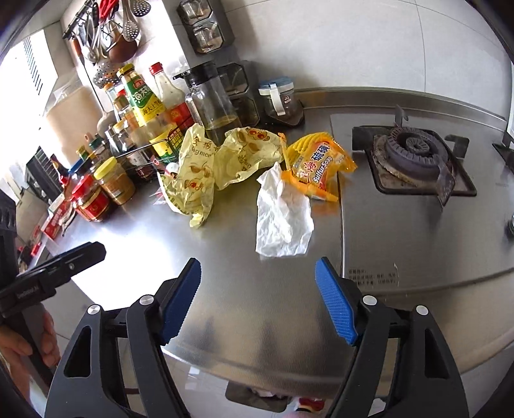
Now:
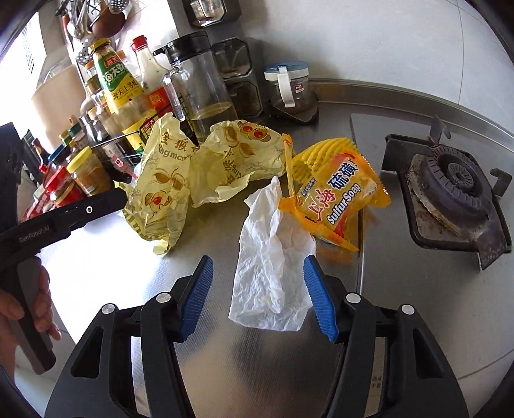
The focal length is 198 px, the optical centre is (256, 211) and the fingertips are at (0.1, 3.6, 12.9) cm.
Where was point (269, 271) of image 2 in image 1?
[280, 217]
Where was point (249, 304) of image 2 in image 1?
[269, 240]
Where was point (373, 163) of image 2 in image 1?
[343, 145]
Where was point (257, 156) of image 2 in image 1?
[261, 151]
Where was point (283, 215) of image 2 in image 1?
[284, 185]
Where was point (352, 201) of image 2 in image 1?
[327, 166]
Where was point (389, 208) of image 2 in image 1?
[357, 172]
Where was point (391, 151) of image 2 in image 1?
[355, 135]
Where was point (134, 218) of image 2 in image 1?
[175, 199]
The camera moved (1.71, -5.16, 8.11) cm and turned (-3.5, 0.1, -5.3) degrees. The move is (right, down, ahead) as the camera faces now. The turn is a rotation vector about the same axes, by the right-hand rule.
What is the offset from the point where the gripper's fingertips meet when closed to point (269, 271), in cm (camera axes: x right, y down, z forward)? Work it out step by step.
In image 1: (280, 217)
Lens distortion: small
Without the rotation = (280, 217) rotated by (3.5, -0.1, 5.3) degrees = (280, 207)
Disparity in y = 207 - 271 = -64 px
Pixels from centre = 207 - 211 = -4 px
Depth = (focal length × move down - pixels from centre × move ahead) / disparity = (198 × (-5.16) - (-4) × 8.11) / (-64) = (-1021.68 - (-32.44)) / (-64) = -989.24 / (-64) = 15.5 cm
Right of the camera ≈ 1.1 cm
Down from the camera ≈ 4.8 cm
Offset = (right, down, depth) - fingertips = (1.1, 4.8, 15.5) - (0.1, 3.6, 12.9) = (1.0, 1.2, 2.6) cm
Between the fingers? no
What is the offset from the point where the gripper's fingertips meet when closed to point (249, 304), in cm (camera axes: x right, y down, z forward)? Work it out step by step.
In image 1: (269, 240)
Lens distortion: too large to triangulate
Estimated depth ≈ 14.2 cm
Right of the camera ≈ -0.5 cm
Down from the camera ≈ 7.2 cm
Offset = (right, down, depth) - fingertips = (-0.5, 7.2, 14.2) - (0.1, 3.6, 12.9) = (-0.6, 3.6, 1.3) cm
Between the fingers? no
